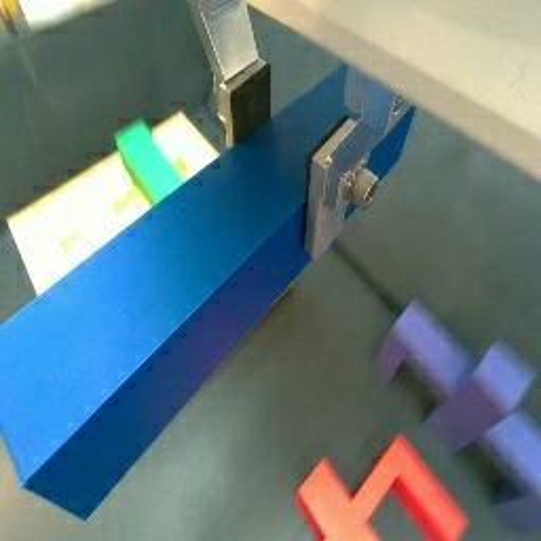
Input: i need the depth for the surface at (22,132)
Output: The distance between the camera and the surface at (22,132) comes out to 40.2 cm.
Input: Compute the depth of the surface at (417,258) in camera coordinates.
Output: The picture puts the surface at (417,258) at a depth of 36.4 cm.
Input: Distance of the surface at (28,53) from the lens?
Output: The camera is separated from the surface at (28,53) by 38.0 cm.
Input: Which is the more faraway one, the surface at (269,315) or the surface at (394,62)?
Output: In this photo, of the surface at (269,315) and the surface at (394,62), the more distant one is the surface at (269,315).
